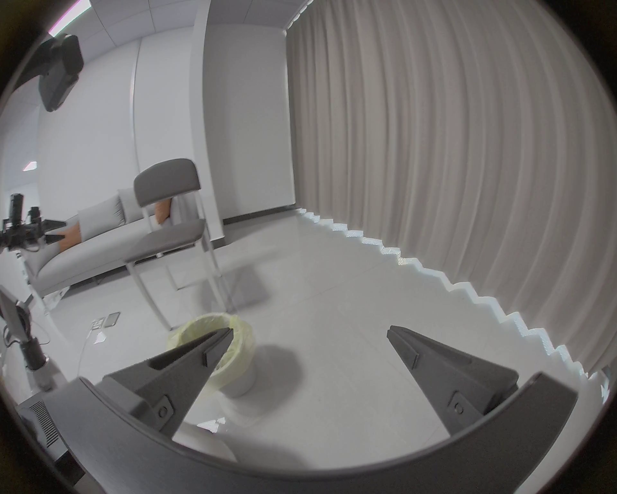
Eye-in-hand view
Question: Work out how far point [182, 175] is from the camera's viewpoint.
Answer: Its depth is about 0.749 metres.

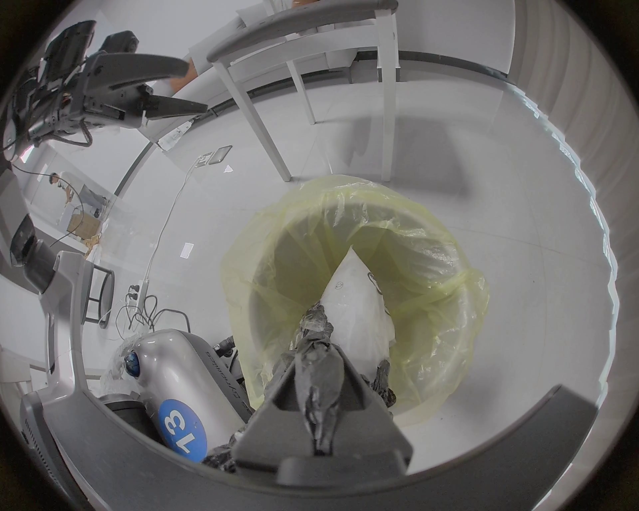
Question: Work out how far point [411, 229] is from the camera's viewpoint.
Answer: Its depth is about 0.166 metres.

